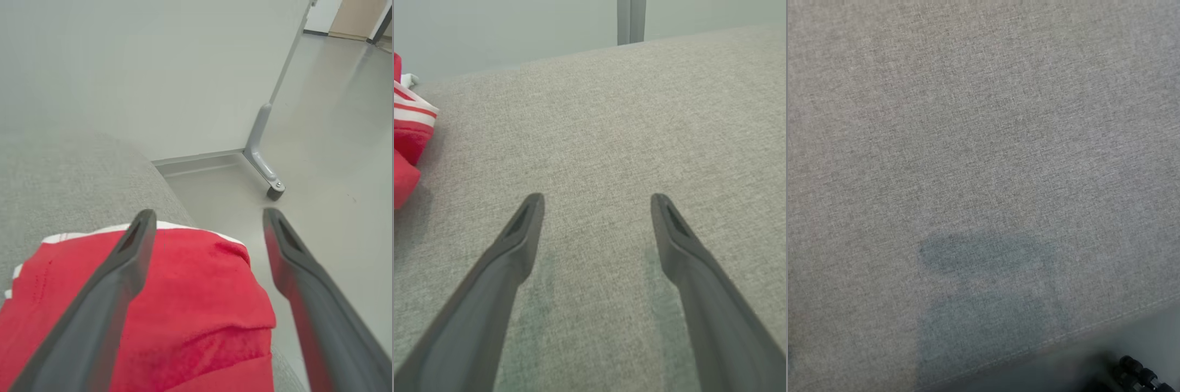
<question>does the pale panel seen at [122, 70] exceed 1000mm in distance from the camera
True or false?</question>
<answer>False</answer>
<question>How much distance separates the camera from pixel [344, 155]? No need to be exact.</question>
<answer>~1191mm</answer>
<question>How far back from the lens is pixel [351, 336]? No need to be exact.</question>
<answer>~61mm</answer>
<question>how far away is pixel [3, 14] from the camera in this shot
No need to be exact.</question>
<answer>~391mm</answer>
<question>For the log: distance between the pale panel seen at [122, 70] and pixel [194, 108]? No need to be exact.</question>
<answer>~218mm</answer>
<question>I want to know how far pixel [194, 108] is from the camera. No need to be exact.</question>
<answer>~699mm</answer>
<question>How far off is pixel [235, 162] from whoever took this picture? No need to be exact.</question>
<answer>~994mm</answer>
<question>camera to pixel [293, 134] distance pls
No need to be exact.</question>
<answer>~1261mm</answer>
